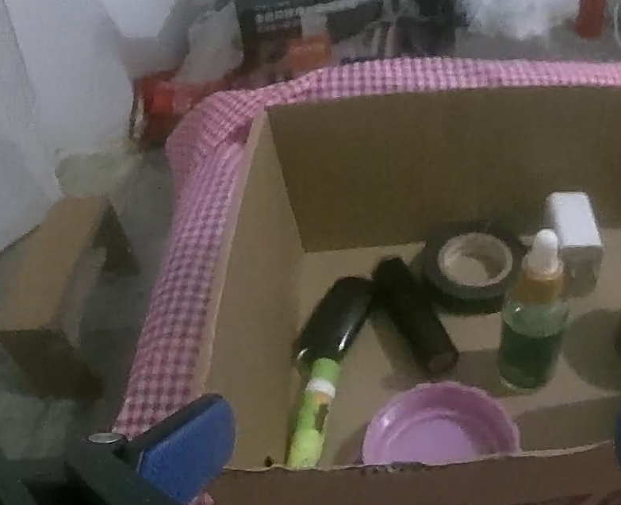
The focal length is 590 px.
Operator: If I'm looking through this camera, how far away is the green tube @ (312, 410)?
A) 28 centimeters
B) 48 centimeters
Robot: A
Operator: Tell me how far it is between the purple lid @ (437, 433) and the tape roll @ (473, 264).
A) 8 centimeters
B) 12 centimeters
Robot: B
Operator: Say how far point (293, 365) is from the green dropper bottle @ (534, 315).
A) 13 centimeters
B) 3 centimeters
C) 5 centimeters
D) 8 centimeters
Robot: A
